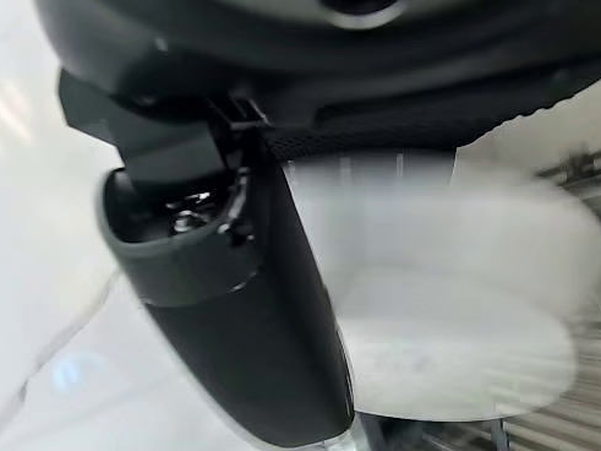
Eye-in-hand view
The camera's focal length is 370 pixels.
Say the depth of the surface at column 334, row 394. 7.3cm
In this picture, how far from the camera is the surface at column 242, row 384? 6.7cm
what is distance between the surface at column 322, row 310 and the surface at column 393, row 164 6.7cm
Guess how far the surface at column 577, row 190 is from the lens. 16.7cm
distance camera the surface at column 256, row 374 6.6cm
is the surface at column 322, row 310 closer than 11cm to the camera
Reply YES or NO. YES
